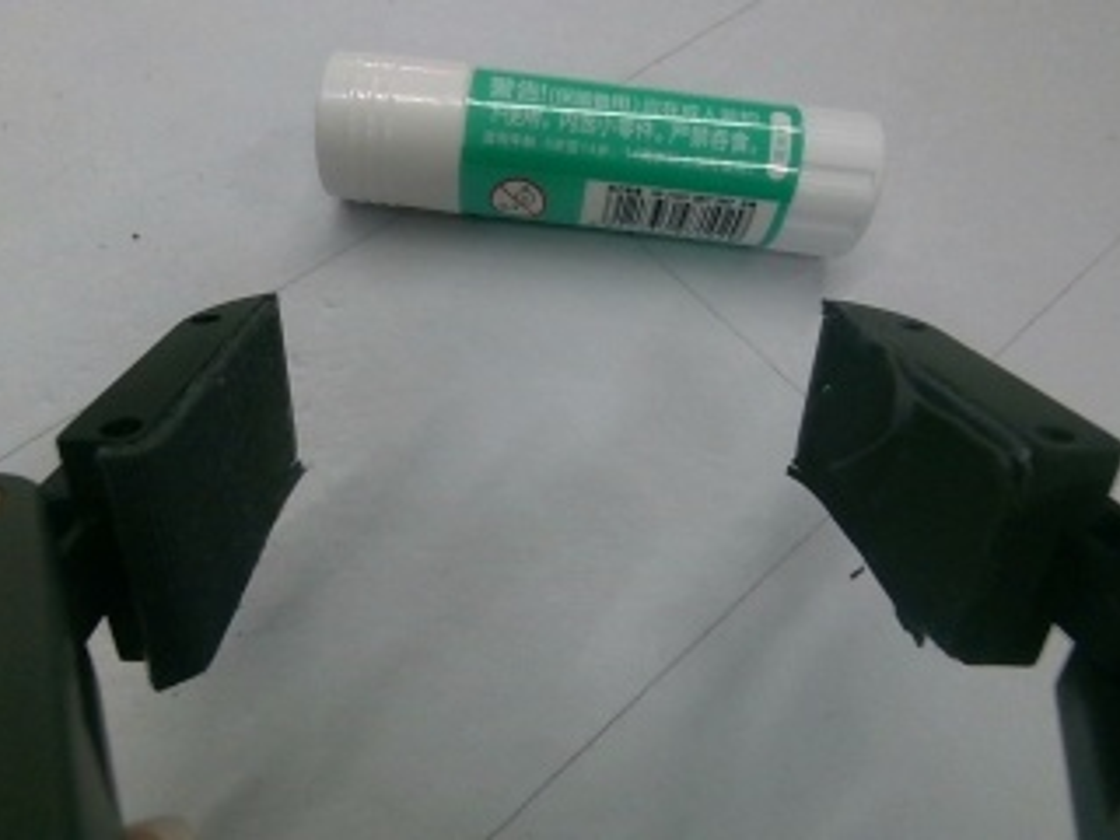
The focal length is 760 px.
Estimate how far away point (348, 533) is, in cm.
12.3
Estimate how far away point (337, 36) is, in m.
0.168
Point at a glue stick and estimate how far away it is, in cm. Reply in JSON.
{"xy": [453, 138], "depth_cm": 12.9}
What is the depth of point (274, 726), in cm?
11.1
